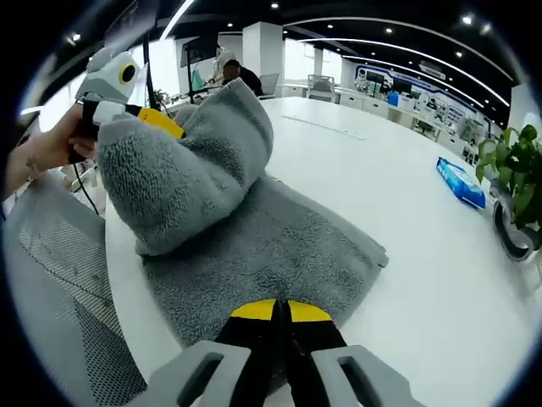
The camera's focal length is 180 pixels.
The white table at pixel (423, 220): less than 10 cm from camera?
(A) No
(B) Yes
(A) No

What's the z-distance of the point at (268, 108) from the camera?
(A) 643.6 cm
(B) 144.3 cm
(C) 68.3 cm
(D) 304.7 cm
(C) 68.3 cm

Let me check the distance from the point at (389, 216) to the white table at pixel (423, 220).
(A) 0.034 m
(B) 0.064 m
(B) 0.064 m

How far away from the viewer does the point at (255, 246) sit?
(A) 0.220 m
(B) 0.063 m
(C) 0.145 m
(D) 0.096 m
(C) 0.145 m

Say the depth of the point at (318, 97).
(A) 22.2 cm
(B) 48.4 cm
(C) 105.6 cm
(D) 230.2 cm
(D) 230.2 cm

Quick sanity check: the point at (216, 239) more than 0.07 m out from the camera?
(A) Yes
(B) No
(A) Yes

